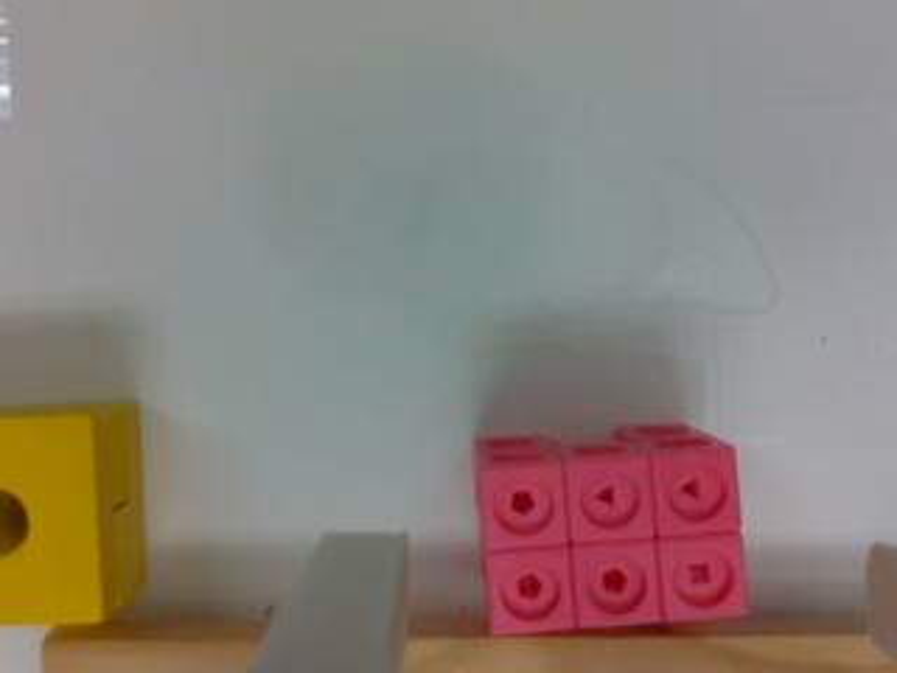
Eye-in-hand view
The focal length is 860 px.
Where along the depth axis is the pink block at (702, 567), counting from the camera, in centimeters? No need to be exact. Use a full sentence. The range from the camera to the pink block at (702, 567) is 20 centimeters.
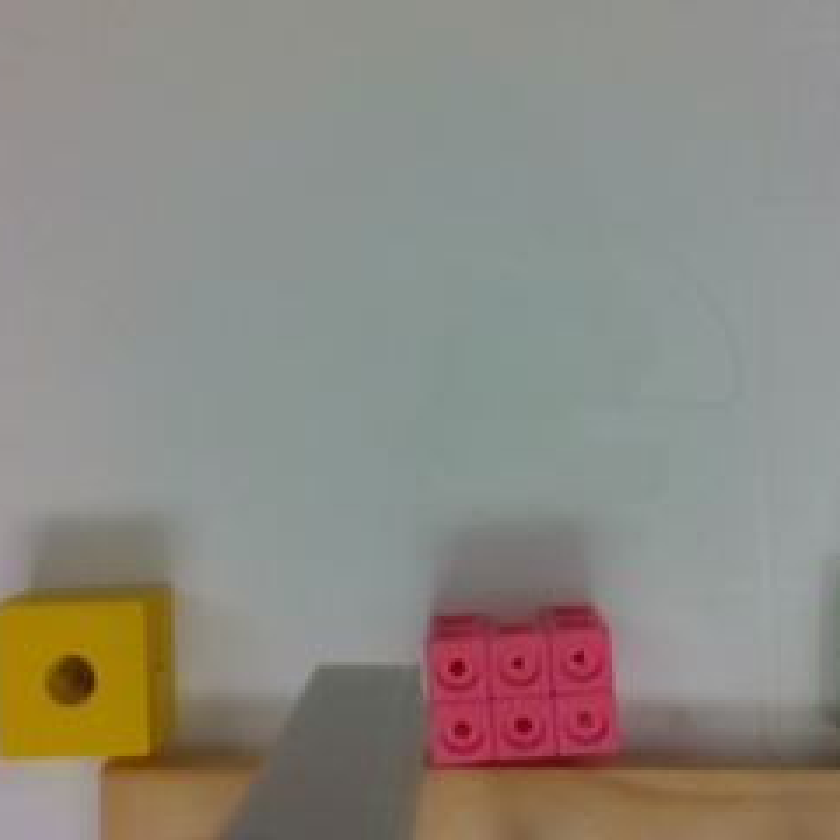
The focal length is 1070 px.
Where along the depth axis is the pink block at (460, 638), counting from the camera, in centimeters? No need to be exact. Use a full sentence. The range from the camera to the pink block at (460, 638) is 34 centimeters.
